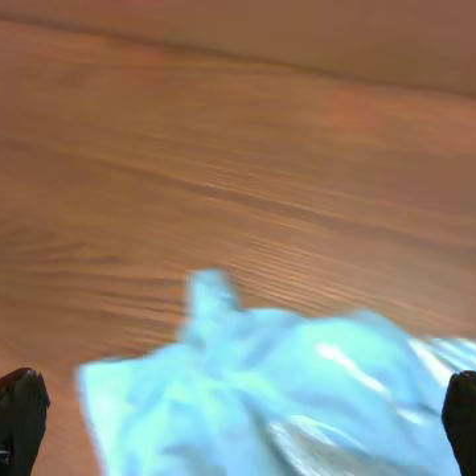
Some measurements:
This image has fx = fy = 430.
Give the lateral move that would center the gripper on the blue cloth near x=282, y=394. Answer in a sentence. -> The lateral move that lines the hand up with the blue cloth near x=282, y=394 is 26 millimeters to the right.
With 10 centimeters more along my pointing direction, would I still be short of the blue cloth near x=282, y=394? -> Yes
